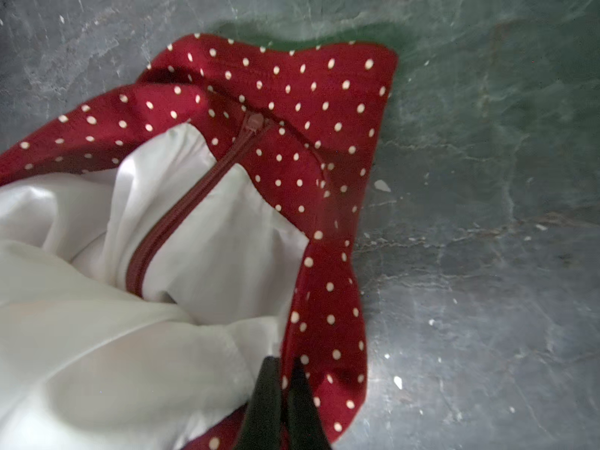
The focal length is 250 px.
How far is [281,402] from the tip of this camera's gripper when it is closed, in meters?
0.020

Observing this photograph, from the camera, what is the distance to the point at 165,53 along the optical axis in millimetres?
143

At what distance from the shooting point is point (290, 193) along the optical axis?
0.469 ft

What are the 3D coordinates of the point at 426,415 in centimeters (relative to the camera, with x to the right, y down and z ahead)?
(7.1, 10.0, 14.7)

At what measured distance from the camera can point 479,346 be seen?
139 millimetres

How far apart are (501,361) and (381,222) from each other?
0.089 m

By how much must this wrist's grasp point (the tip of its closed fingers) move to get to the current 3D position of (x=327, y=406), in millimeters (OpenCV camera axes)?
(18, 28, 24)

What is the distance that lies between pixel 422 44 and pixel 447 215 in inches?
3.30

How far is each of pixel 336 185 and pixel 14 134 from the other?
0.927ft

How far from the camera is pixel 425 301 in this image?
14.3 centimetres

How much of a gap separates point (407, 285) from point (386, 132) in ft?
0.261

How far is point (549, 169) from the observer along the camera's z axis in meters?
0.128

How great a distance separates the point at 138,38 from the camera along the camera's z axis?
17.1 centimetres

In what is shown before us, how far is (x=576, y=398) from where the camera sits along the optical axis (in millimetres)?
132

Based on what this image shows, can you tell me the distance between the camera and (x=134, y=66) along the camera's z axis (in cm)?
17.3

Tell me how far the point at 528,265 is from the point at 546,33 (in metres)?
0.102

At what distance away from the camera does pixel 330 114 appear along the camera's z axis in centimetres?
13.6

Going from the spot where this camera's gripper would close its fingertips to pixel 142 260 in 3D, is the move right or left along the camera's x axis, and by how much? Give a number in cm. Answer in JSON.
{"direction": "left", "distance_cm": 8.0}

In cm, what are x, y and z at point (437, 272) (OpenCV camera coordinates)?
(7.3, 2.4, 14.1)

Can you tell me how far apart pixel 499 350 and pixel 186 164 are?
0.633 feet

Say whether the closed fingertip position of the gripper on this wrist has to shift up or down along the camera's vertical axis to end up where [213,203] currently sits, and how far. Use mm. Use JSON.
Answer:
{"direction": "up", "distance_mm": 62}

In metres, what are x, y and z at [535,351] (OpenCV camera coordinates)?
(0.117, 0.059, 0.134)
